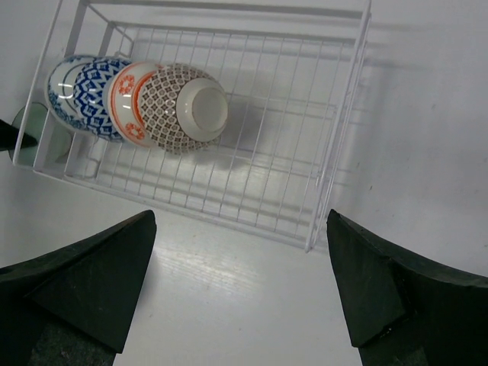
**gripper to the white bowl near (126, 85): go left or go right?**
left

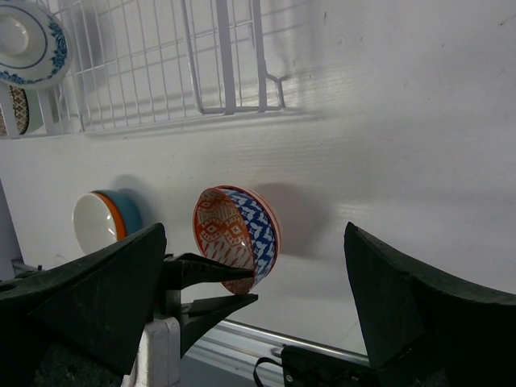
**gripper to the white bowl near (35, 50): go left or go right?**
left

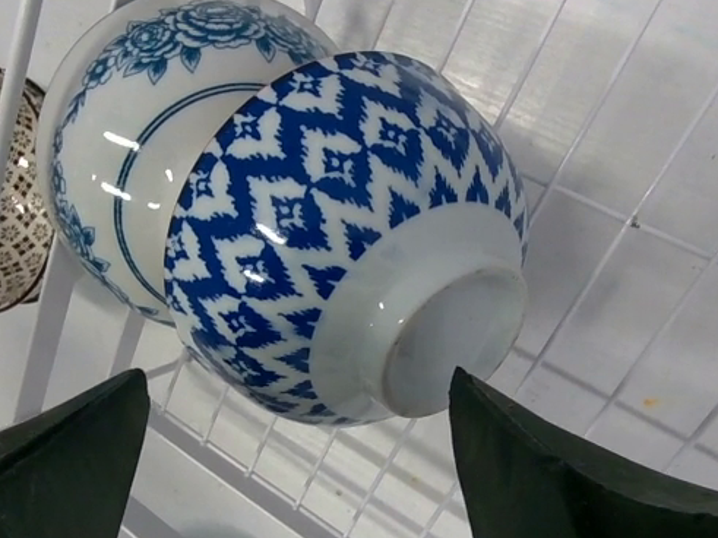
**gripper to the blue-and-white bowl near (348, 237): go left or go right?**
right

